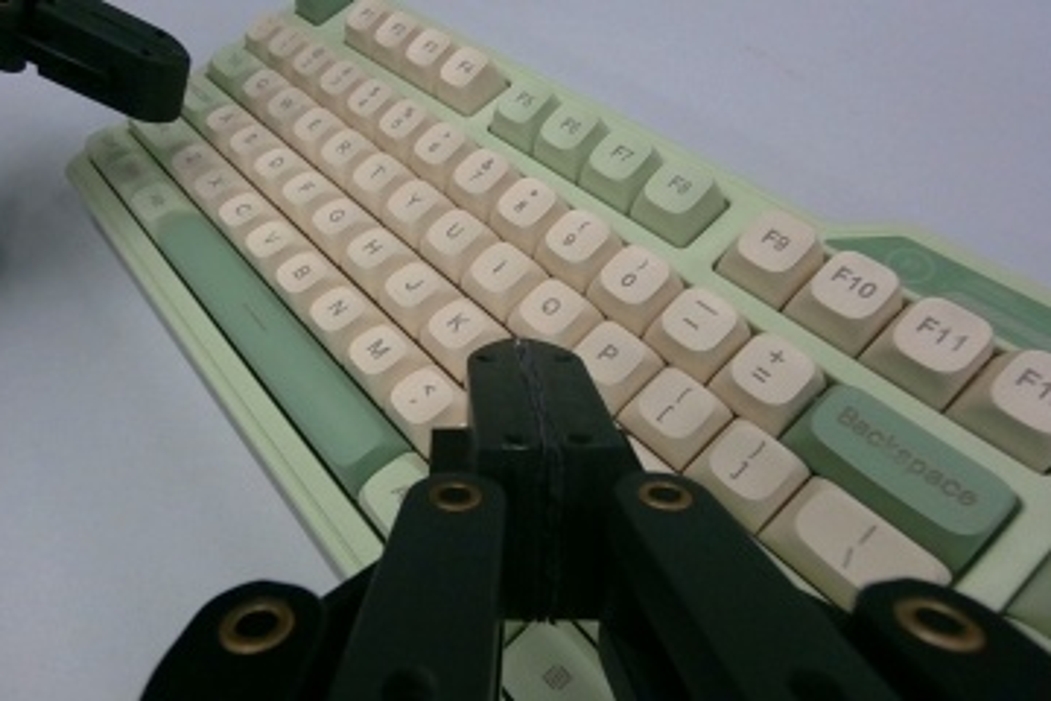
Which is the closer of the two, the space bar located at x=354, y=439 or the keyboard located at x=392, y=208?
The space bar, it seems.
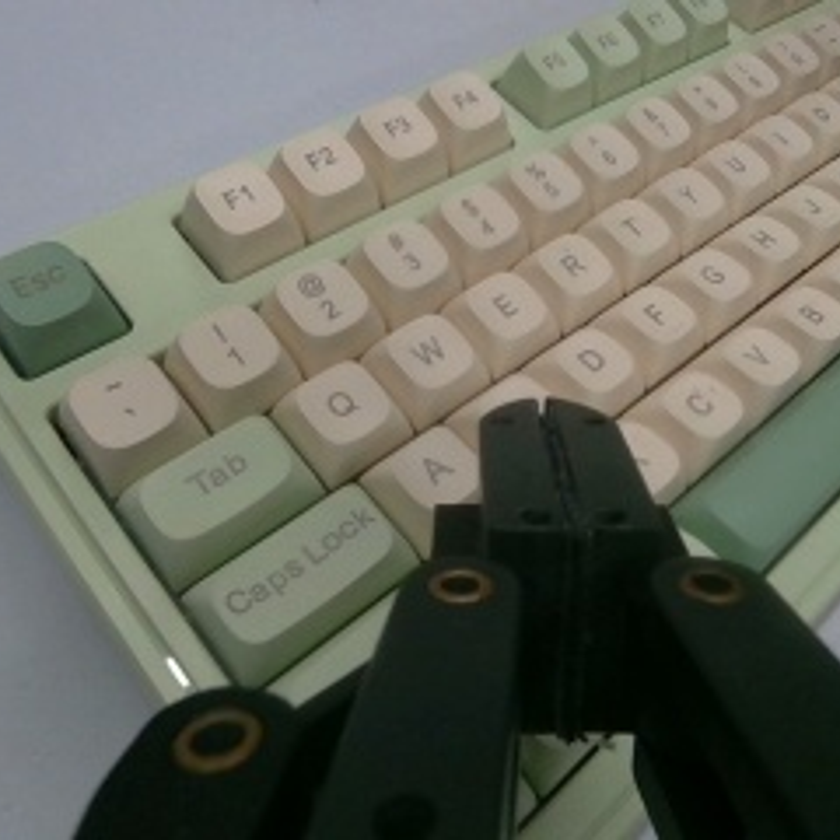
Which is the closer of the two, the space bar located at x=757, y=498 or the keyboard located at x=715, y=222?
The space bar, it seems.
